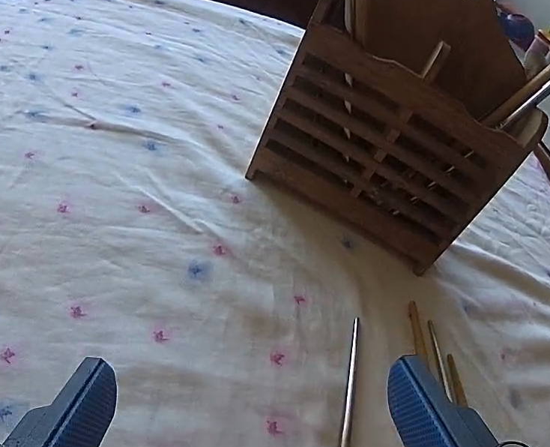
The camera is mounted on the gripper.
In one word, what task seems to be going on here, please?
Grasping
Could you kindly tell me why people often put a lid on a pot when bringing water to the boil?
A lid traps heat and steam, so the water boils sooner.
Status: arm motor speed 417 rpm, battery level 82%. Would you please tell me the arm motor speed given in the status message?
The arm motor speed is 417 rpm.
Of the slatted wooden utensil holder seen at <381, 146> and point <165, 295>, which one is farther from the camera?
slatted wooden utensil holder seen at <381, 146>
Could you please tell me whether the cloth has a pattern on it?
Yes, pink and blue marks.
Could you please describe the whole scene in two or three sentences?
A brown wooden holder with a slatted front stands on a pale cloth dotted with small pink and blue marks, with some long thin items inside it. Several slim stick-like objects, one of them silvery, lie on the cloth in front of it. Two blue-grey gripper fingers reach in from the bottom edge.
